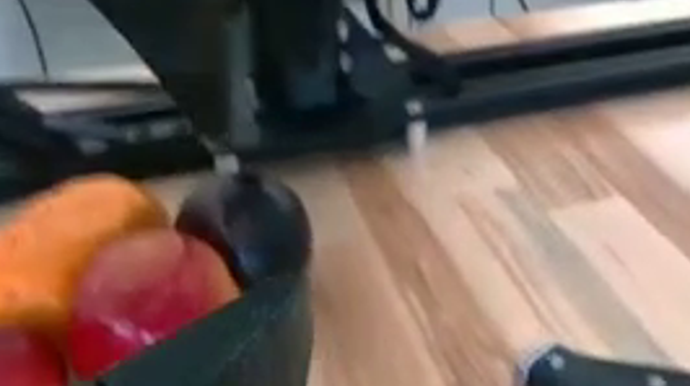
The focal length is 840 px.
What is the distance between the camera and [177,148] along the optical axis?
18.61 inches

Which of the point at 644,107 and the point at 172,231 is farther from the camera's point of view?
the point at 644,107

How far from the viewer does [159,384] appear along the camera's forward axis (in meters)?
0.078

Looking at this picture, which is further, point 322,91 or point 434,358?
point 322,91

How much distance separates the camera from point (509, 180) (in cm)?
44.4

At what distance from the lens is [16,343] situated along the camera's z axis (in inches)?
11.94

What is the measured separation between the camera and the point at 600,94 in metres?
0.523

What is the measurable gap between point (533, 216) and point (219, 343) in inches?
13.45

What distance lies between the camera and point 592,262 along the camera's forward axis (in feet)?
1.231

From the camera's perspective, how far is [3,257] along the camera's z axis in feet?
1.105

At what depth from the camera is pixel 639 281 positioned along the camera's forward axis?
0.360m

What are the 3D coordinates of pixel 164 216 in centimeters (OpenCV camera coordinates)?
(-7.5, 1.0, 37.7)

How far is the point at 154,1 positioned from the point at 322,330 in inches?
5.78

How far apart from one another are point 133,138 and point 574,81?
0.262 m

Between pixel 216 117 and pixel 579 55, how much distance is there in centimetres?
32.9

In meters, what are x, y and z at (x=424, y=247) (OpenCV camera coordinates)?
(0.038, 0.025, 0.398)

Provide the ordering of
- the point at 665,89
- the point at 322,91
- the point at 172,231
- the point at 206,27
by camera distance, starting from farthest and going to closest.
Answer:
the point at 665,89 → the point at 322,91 → the point at 172,231 → the point at 206,27

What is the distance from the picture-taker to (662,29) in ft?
1.895

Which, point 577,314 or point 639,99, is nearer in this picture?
point 577,314

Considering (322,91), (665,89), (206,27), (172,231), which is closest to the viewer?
(206,27)

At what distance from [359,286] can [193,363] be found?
29.5cm

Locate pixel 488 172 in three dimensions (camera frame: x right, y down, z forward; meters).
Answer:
(0.079, -0.011, 0.455)

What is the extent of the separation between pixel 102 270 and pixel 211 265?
0.036 meters
